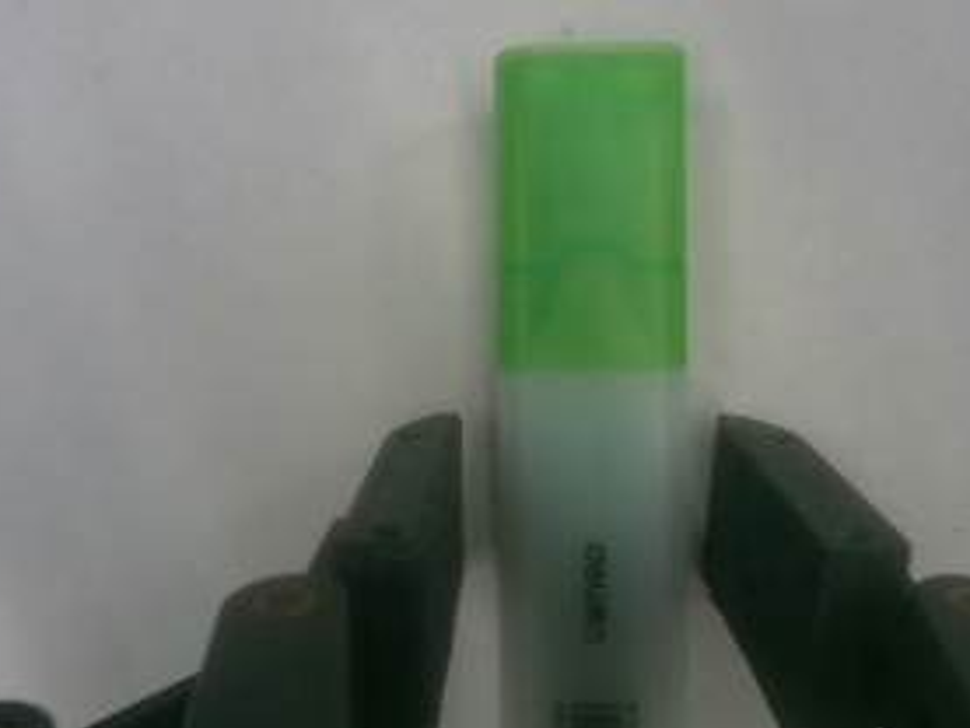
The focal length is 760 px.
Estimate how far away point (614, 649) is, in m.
0.095
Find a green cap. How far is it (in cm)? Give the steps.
Position in the image: (586, 96)
Edges: (591, 47), (591, 369)
Size in the image = 369 - 47 = 322 px
Physical size ≈ 4.0 cm
Depth = focal length · physical size / size in the image = 760 · 4.0 / 322 = 9.4 cm
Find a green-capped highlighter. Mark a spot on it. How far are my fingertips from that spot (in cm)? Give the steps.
Where the fingertips would meet: pixel (577, 464), depth ≈ 11.2 cm
Green-capped highlighter: pixel (593, 341), depth ≈ 9.4 cm
Forward = object depth - fingertip depth = 9.4 - 11.2 = -1.8 cm
Right of the fingertips ≈ 0.1 cm
Down from the fingertips ≈ -1.6 cm
Straight-line distance = √(forward² + right² + down²) = √((-1.8)² + 0.1² + (-1.6)²) = 2.4 cm
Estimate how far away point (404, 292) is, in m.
0.110
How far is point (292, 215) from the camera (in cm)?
10.9
